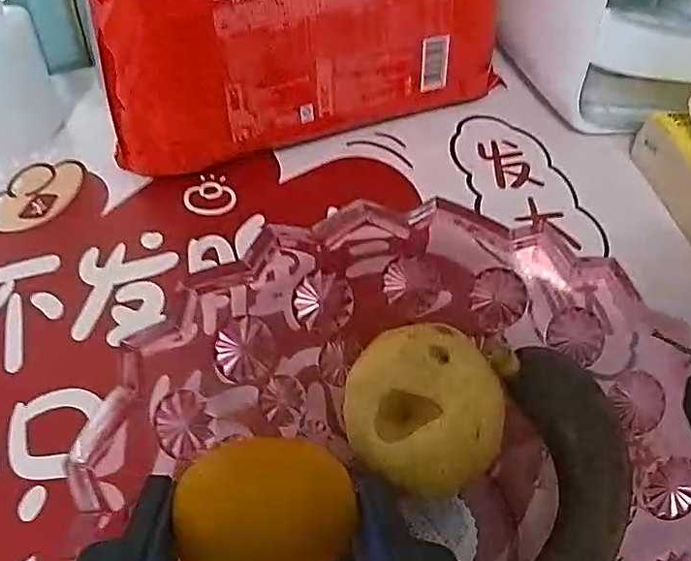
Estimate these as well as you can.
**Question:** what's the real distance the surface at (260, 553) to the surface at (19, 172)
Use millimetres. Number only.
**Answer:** 385

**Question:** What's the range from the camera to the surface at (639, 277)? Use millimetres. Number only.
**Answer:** 357

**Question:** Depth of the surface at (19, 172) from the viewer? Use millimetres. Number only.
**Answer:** 385

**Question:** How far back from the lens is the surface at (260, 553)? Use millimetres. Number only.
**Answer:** 98

